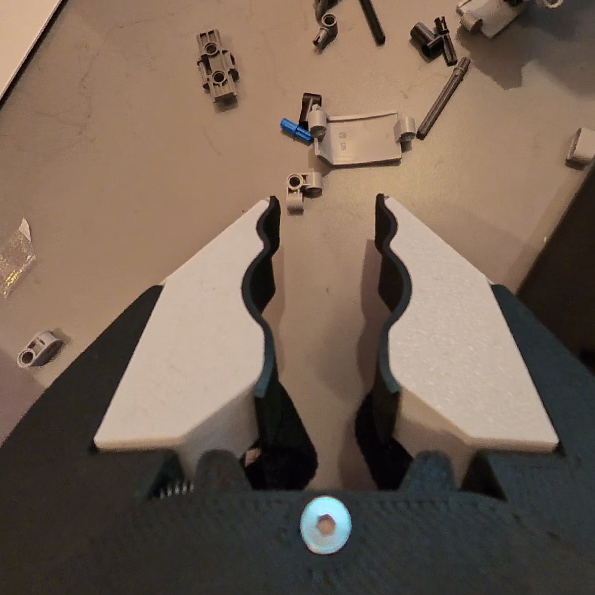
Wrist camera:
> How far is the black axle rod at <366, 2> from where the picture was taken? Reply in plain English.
176mm or so.
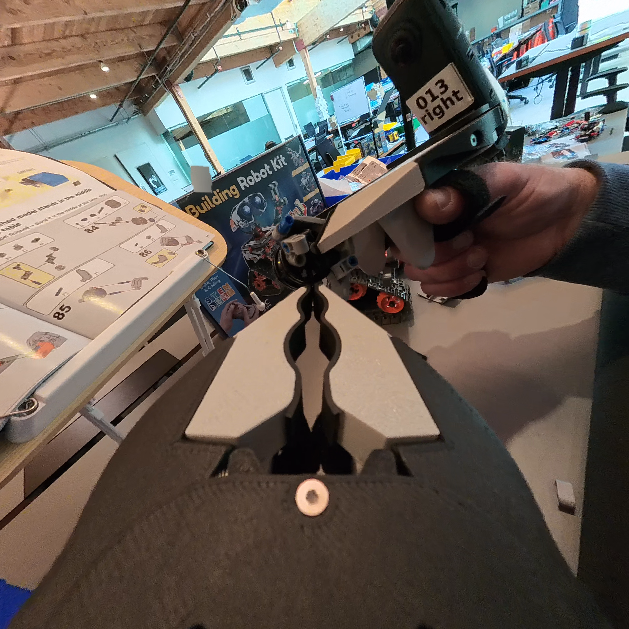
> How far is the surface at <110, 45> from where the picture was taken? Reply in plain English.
3899mm or so.
